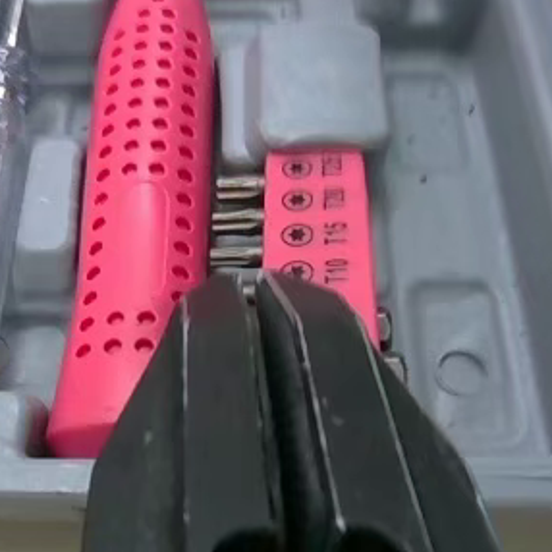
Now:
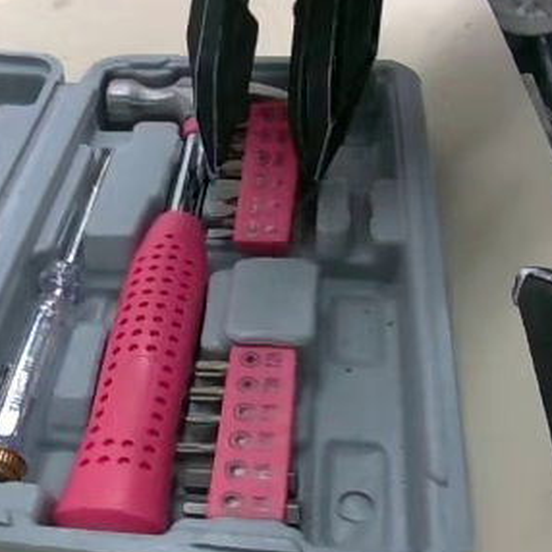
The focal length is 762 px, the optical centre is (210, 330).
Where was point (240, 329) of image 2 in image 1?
[283, 128]
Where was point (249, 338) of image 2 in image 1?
[298, 141]
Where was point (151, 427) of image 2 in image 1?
[174, 288]
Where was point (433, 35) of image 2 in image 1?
out of view
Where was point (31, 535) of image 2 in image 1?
[20, 476]
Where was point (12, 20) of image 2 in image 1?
out of view
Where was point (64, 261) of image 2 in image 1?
[3, 45]
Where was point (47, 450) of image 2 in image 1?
[17, 327]
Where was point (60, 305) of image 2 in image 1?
[7, 112]
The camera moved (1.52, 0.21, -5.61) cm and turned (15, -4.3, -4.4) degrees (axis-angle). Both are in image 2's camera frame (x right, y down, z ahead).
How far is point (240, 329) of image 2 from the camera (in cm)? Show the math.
Same point in image 1: (283, 128)
Lens distortion: small
Corrected for the turn = (283, 128) rotated by (-15, 4.3, 4.4) degrees = (346, 339)
Shift in x = 346 − 240 = 106 px
Pixels from centre = 346 − 210 = 136 px
Depth = (focal length × move right − pixels from centre × move ahead) / shift = (762 × 1.52 − 136 × (-5.61)) / 106 = (1158.24 − (-762.96)) / 106 = 1921.2 / 106 = 18.1 cm
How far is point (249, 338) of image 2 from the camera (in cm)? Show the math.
Same point in image 1: (298, 141)
Lens distortion: small
Corrected for the turn = (298, 141) rotated by (-15, 4.3, 4.4) degrees = (360, 352)
Shift in x = 360 − 249 = 111 px
Pixels from centre = 360 − 210 = 150 px
Depth = (focal length × move right − pixels from centre × move ahead) / shift = (762 × 1.52 − 150 × (-5.61)) / 111 = (1158.24 − (-841.5)) / 111 = 1999.74 / 111 = 18.0 cm
